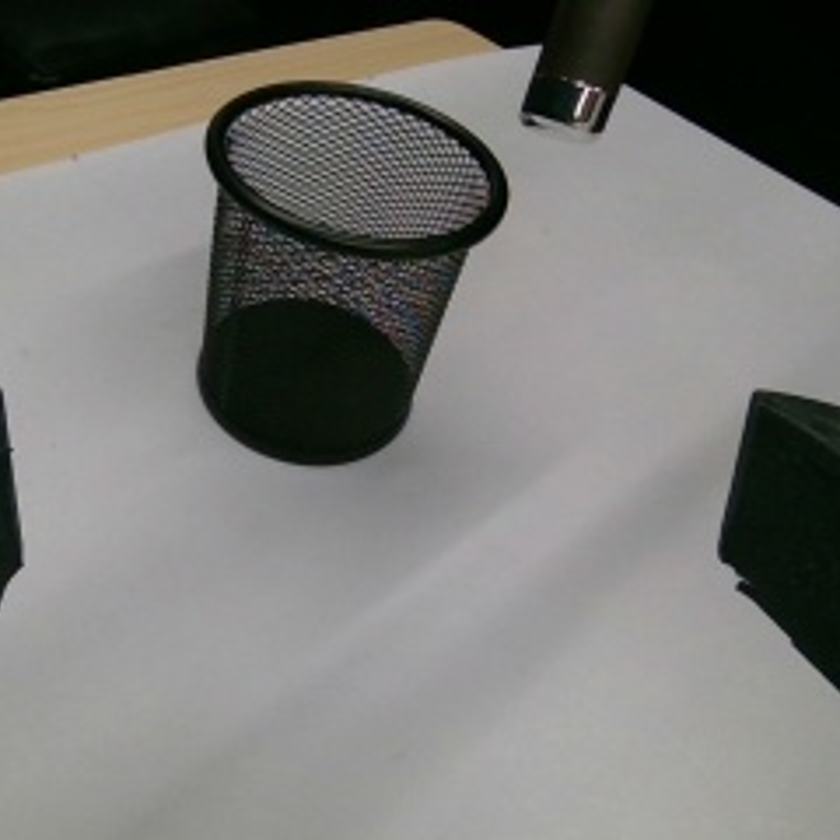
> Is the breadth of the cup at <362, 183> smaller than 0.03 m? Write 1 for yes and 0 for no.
0
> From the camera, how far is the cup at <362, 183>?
27.4 cm
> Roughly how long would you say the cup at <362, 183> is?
12.7 cm
